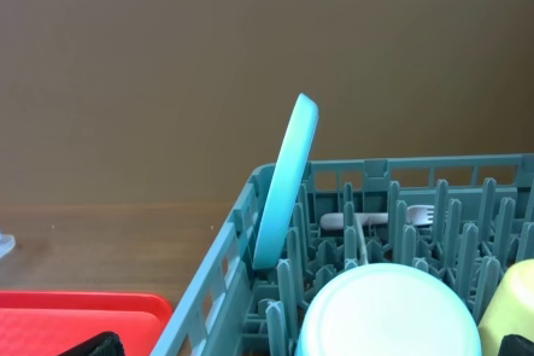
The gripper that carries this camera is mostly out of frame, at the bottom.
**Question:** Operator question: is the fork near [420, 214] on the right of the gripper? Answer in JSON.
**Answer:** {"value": true}

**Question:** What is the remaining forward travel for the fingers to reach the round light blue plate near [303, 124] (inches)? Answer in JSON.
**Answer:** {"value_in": 10.0}

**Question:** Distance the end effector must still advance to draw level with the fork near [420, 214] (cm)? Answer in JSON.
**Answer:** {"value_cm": 37.4}

